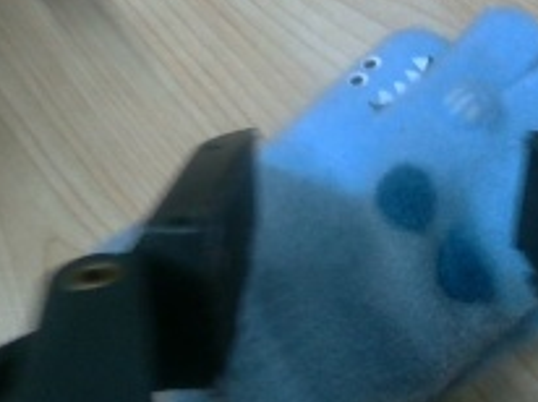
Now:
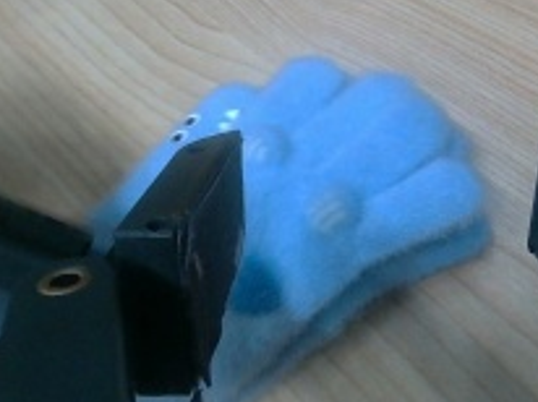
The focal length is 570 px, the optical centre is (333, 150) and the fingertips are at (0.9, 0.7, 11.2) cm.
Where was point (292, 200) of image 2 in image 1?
[500, 173]
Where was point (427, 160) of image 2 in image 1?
out of view
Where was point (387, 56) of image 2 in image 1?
out of view
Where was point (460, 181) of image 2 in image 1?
out of view
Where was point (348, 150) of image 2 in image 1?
out of view
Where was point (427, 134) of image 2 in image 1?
out of view
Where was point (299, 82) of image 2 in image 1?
[500, 37]
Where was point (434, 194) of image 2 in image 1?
out of view
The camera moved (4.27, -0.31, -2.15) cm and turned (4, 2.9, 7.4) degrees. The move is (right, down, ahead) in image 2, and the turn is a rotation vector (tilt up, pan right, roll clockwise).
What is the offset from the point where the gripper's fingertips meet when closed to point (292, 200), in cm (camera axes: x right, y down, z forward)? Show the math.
In image 1: (500, 173)
Lens distortion: small
Corrected for the turn = (500, 173) rotated by (-4, -2.9, -7.4) degrees = (474, 193)
Disparity in x = 474 − 292 = 182 px
Pixels from centre = 474 − 333 = 141 px
Depth = (focal length × move right − pixels from centre × move ahead) / disparity = (570 × 4.27 − 141 × (-2.15)) / 182 = (2433.9 − (-303.15)) / 182 = 2737.05 / 182 = 15.0 cm
Right of the camera = (x − centre x) × depth / focal length = (292 − 333) × 15.0 / 570 = -1.1 cm
Down from the camera = (y − centre y) × depth / focal length = (200 − 150) × 15.0 / 570 = 1.3 cm
From the fingertips = (right, down, depth) − fingertips = (-1.1, 1.3, 15.0) − (0.9, 0.7, 11.2) = (-2.0, 0.6, 3.8) cm
Would the fingertips close on that exact spot? no
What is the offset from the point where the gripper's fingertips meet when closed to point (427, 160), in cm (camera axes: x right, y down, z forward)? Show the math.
In image 1: out of view, so can't triangulate
Estimated depth ≈ 15.2 cm
Right of the camera = (x − centre x) × depth / focal length = (427 − 333) × 15.2 / 570 = 2.5 cm
Down from the camera = (y − centre y) × depth / focal length = (160 − 150) × 15.2 / 570 = 0.3 cm
From the fingertips = (right, down, depth) − fingertips = (2.5, 0.3, 15.2) − (0.9, 0.7, 11.2) = (1.6, -0.4, 4.0) cm
Would the fingertips close on that exact spot? no
